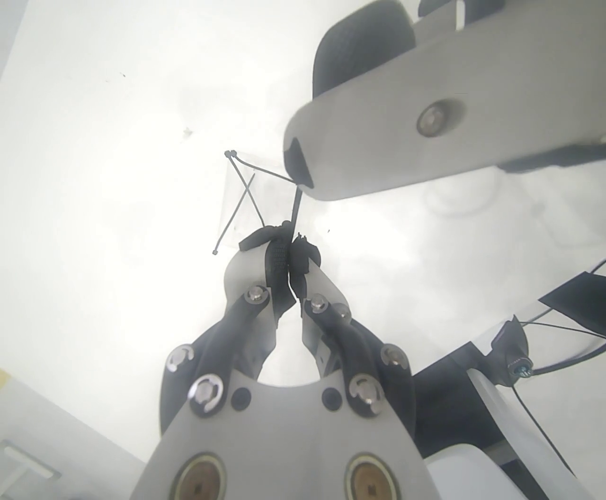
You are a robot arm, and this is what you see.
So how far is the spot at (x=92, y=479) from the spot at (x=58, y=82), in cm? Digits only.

288.8

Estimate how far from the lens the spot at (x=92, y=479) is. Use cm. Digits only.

171.4

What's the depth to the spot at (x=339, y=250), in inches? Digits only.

9.8

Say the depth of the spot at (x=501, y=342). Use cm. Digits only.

62.0

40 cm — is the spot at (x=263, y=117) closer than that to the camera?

Yep.

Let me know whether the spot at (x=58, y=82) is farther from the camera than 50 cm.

Nope.

